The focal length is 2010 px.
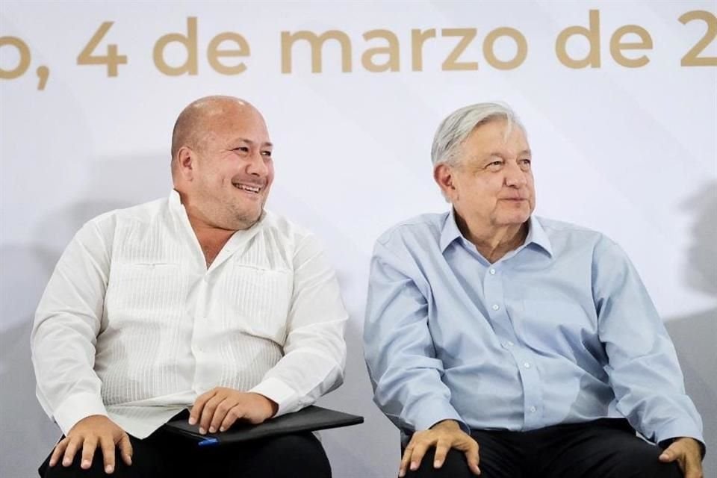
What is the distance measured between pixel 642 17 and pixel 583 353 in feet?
4.97

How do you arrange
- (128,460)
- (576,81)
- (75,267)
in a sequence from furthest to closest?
(576,81)
(75,267)
(128,460)

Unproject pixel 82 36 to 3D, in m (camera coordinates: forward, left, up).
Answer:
(6.55, 0.90, 0.66)

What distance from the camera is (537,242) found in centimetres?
540

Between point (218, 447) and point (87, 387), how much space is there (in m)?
0.38

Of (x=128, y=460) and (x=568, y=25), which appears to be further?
(x=568, y=25)

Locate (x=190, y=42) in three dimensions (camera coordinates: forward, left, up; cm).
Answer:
(651, 54, 64)

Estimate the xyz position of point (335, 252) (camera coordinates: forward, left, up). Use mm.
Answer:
(6395, 72, -42)

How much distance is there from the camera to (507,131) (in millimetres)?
5461

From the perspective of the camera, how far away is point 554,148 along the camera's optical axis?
635 centimetres

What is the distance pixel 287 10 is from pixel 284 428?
2193 millimetres

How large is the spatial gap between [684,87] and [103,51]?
1.87 metres

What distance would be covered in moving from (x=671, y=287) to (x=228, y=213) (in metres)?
1.48

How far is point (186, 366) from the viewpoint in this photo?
5.29 metres

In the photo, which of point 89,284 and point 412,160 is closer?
point 89,284

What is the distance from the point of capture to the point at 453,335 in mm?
5254

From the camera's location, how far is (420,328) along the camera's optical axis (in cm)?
523

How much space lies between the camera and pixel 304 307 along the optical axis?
547 centimetres

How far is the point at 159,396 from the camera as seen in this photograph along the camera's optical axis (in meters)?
5.22

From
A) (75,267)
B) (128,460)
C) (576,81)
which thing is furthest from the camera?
(576,81)

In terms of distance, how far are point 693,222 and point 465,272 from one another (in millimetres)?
1158

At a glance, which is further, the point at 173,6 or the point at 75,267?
the point at 173,6

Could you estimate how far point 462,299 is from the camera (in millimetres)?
5316
